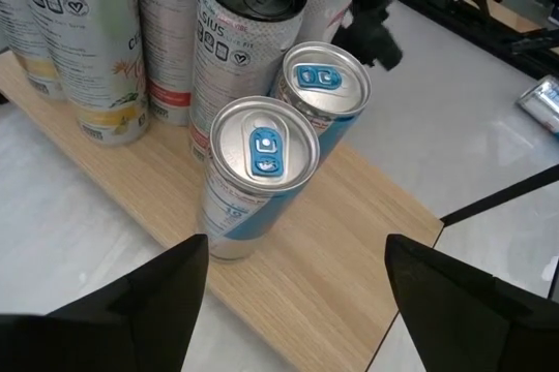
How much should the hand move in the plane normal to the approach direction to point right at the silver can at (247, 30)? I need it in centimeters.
left: 1.8 centimeters, then up: 7.3 centimeters
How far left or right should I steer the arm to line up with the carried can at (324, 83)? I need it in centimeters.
right: 2.2 centimeters
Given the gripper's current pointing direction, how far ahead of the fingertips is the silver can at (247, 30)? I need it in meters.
0.080 meters
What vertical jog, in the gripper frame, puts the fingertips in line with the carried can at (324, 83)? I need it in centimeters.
up: 4.8 centimeters
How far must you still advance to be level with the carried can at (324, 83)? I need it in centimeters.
9.2 centimeters
